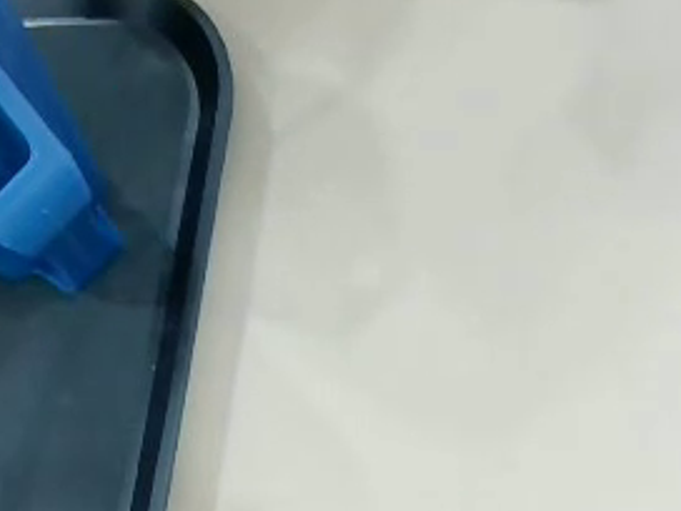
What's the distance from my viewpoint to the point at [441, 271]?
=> Roughly 295 mm.
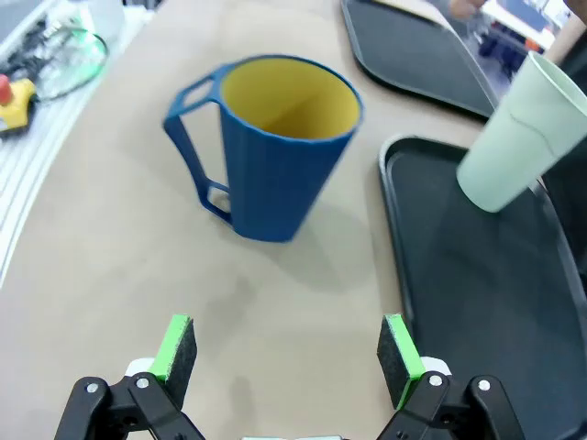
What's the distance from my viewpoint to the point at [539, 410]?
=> Roughly 209 mm.
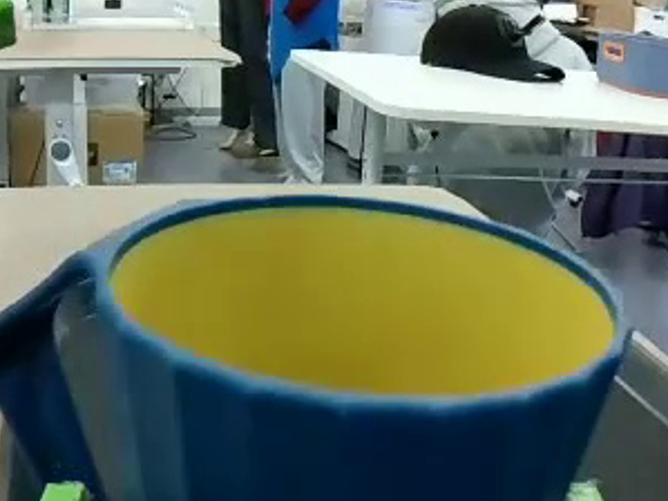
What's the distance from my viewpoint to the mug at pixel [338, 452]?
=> Roughly 82 mm.
